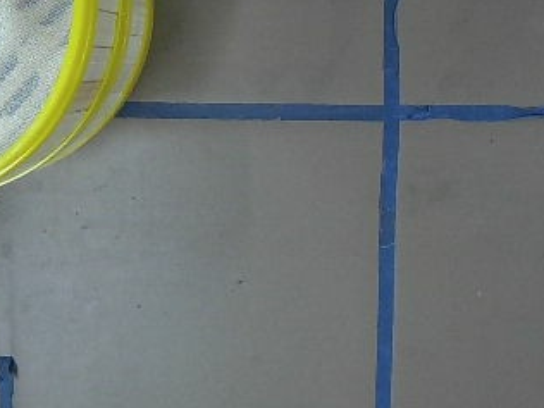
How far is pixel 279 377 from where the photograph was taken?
52.7cm

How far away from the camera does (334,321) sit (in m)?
0.517

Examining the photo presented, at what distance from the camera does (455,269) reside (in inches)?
19.89

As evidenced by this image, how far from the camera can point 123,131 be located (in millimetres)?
503

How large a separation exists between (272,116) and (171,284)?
127 millimetres

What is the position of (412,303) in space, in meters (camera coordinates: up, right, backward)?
(-0.063, 0.089, -0.511)

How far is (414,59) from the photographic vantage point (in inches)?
18.97

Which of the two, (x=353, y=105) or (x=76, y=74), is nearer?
(x=76, y=74)

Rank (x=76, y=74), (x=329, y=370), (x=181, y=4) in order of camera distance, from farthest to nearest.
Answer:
(x=329, y=370), (x=181, y=4), (x=76, y=74)

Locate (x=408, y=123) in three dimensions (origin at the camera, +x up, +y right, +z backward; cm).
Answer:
(5.0, 8.5, -49.0)

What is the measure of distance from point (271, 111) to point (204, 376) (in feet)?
0.583

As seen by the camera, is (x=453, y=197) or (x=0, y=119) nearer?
(x=0, y=119)

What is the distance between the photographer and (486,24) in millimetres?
474

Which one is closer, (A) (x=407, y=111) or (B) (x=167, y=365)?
(A) (x=407, y=111)

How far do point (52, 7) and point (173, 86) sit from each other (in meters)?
0.106

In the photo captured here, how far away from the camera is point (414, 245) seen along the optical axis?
0.504 meters

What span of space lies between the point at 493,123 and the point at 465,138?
19mm

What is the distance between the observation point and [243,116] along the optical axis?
495mm

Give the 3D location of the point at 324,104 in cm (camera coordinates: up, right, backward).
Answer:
(6.2, 3.2, -49.1)

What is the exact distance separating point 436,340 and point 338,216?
10.2 cm

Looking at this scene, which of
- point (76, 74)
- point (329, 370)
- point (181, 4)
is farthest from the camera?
point (329, 370)

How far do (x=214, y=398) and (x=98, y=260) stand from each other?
0.116m

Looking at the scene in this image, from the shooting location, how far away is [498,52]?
477mm
